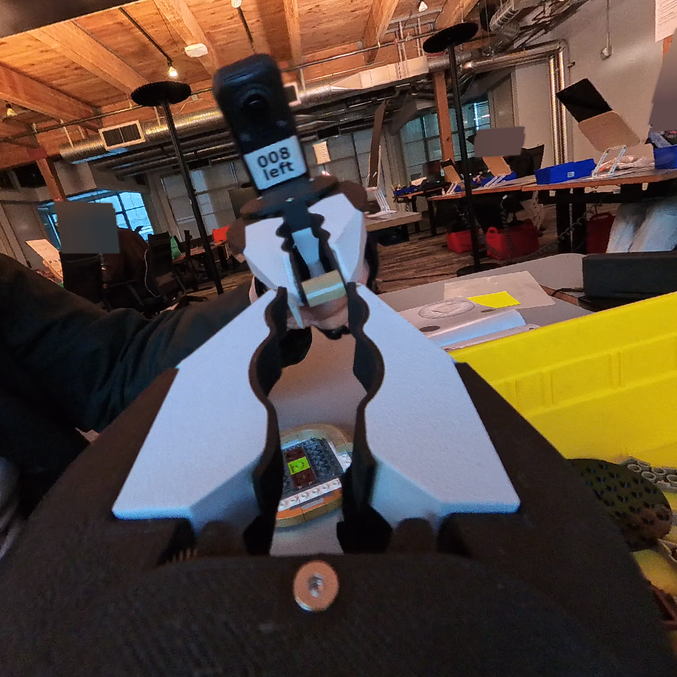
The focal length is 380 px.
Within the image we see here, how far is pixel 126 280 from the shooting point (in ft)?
9.991

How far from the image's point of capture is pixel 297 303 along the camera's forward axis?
0.163 meters

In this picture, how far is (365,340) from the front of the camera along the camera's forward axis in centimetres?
10.4

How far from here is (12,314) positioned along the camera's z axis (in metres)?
0.361

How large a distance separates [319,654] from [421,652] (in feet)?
0.039

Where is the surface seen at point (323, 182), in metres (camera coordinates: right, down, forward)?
(-0.012, -0.112, 0.262)

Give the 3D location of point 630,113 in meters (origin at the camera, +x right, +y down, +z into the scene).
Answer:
(3.786, -2.992, 5.014)

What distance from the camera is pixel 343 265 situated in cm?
16.7

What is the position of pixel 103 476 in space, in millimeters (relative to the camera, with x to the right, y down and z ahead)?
(-43, 24, 68)

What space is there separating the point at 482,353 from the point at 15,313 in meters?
0.431

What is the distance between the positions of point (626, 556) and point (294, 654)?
5.1 centimetres

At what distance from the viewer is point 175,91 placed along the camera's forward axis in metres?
2.539

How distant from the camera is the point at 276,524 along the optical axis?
0.884 feet

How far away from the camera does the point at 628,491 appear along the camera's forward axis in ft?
0.747

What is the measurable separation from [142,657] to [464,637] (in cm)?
3.8

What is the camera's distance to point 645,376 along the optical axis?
25.7 cm
